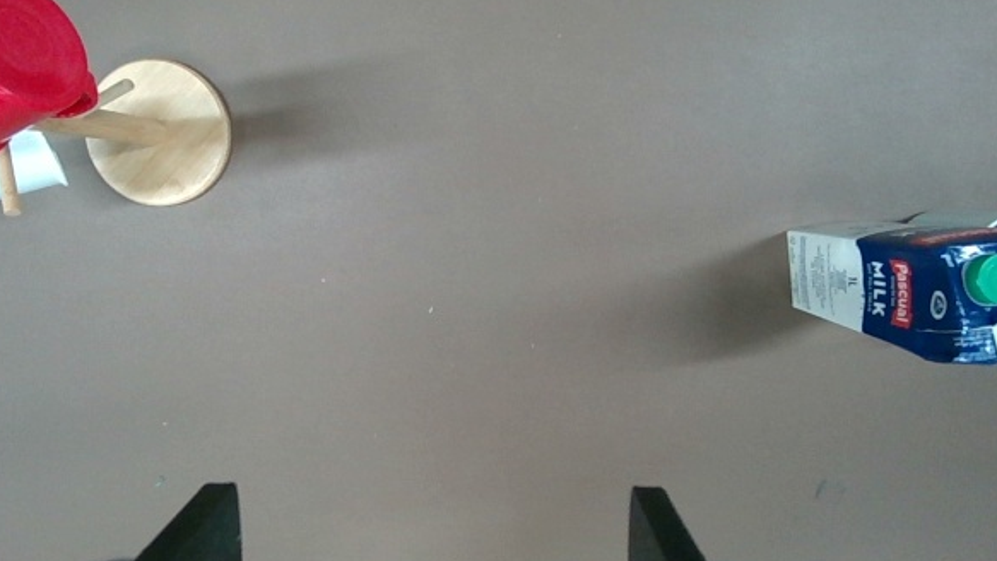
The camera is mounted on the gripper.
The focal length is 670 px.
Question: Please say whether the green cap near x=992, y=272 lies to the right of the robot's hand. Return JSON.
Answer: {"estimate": true}

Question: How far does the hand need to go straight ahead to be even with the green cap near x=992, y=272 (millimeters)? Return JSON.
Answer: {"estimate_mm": 234}

